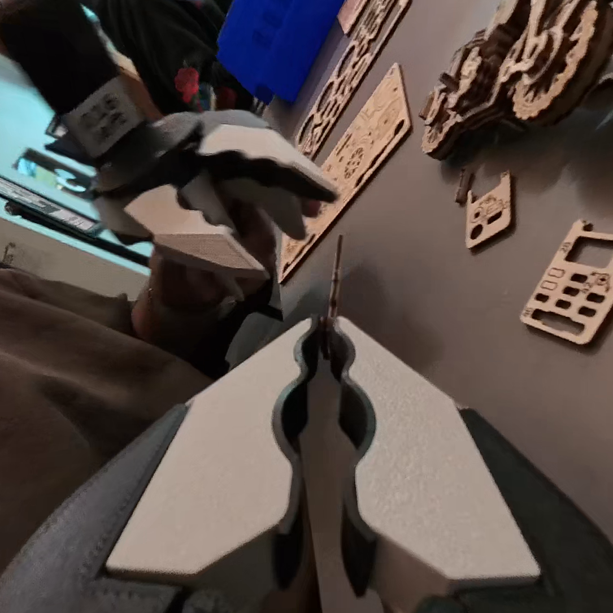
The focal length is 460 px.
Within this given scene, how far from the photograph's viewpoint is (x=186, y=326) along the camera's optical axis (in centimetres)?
39.6

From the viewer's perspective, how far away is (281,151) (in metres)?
0.222

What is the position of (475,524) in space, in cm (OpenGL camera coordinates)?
(2.6, -3.4, -6.6)

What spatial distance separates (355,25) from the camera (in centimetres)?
49.6

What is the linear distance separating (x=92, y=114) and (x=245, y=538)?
10.69 inches

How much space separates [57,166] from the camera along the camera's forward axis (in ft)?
16.205

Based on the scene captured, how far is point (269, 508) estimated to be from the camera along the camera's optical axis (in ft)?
0.229

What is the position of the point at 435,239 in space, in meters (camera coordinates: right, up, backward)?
(0.063, 0.031, -0.225)

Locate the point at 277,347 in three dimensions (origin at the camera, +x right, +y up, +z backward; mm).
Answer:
(-7, -11, -115)

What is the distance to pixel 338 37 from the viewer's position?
54.1cm

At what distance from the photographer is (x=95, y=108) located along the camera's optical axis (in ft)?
0.888

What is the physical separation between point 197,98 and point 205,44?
0.137 m

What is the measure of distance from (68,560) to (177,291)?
292mm

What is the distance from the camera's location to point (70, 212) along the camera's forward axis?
1.059 metres

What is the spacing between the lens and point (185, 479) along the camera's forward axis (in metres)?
0.076
